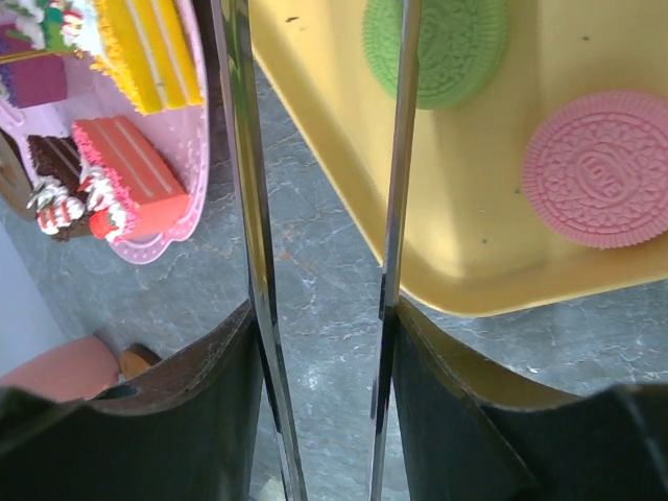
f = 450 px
The approach-axis offset between the TCP and the pink macaron is 16 millimetres.
Compared with the fingertips, the pink macaron sits off to the side by 79 millimetres to the right.
